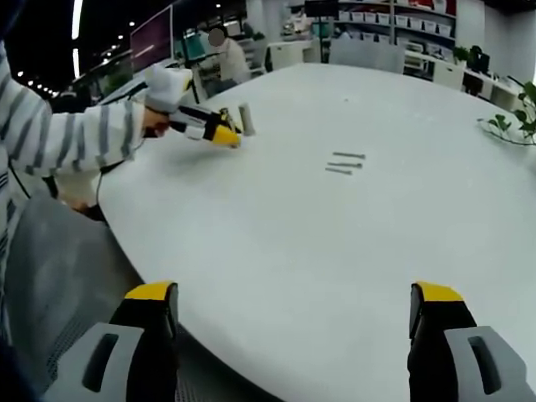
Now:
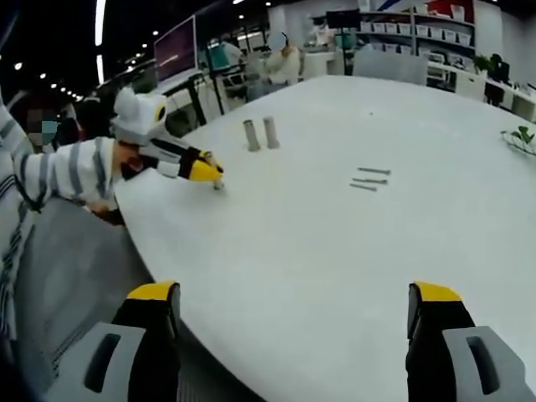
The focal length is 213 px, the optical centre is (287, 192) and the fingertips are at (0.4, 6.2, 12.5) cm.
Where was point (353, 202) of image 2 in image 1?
[329, 186]
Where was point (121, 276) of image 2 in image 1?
[106, 273]
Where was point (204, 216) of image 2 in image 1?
[187, 205]
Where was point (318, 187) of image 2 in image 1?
[295, 172]
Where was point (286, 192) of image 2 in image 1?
[264, 178]
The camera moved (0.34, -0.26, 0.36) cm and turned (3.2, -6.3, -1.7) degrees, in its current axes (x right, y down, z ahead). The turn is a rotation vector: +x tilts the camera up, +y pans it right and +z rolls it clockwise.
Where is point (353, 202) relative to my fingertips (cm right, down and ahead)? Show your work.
Same point in image 1: (329, 186)
Lens distortion: small
Corrected for the turn = (329, 186) rotated by (-3.2, 6.3, 1.7) degrees = (354, 200)
Shift in y = 200 − 202 = -2 px, too small to triangulate
Depth by eye ≈ 27.0 cm
Right of the camera ≈ 8.6 cm
Down from the camera ≈ 1.3 cm
Offset = (right, down, depth) − fingertips = (8.6, 1.3, 27.0) − (0.4, 6.2, 12.5) = (8.2, -4.9, 14.5) cm
Between the fingers? no
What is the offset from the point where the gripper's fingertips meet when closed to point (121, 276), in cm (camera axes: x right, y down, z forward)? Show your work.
Same point in image 1: (106, 273)
Lens distortion: too large to triangulate
Depth by eye ≈ 20.7 cm
Right of the camera ≈ -22.6 cm
Down from the camera ≈ 11.5 cm
Offset = (right, down, depth) − fingertips = (-22.6, 11.5, 20.7) − (0.4, 6.2, 12.5) = (-23.0, 5.3, 8.2) cm
Between the fingers? no
